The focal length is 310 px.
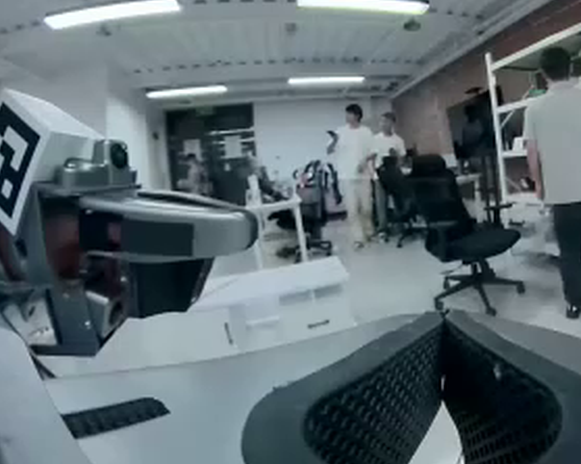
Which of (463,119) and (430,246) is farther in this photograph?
(463,119)

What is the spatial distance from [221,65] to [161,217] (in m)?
5.78

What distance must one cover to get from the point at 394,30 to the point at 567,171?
3.58m

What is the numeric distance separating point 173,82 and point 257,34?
2077mm

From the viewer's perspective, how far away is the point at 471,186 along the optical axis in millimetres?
3885

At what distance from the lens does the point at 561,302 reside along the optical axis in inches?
60.19

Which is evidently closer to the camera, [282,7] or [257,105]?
[282,7]

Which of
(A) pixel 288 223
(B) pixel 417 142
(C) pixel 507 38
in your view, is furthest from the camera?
(B) pixel 417 142

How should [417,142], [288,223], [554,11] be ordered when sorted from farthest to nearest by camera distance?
[417,142]
[288,223]
[554,11]

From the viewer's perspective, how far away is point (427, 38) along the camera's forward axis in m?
3.81

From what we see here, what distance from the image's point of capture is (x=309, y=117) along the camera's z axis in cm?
583.7

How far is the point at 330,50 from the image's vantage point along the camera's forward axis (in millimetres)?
4567

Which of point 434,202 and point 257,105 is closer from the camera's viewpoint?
point 434,202

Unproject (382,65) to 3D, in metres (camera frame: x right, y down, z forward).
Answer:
(1.408, -2.897, 4.910)

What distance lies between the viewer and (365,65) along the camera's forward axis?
4.94m

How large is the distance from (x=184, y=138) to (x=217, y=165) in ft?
2.81

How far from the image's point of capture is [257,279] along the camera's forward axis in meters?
2.17

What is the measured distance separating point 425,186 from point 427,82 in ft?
11.66

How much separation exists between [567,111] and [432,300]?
64.72 inches

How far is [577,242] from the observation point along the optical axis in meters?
1.24

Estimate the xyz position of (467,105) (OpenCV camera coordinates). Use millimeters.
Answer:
(1910, -1430, 2973)

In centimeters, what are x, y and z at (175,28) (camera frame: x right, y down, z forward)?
(-161.1, -235.4, 368.7)

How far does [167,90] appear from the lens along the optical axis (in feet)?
17.65
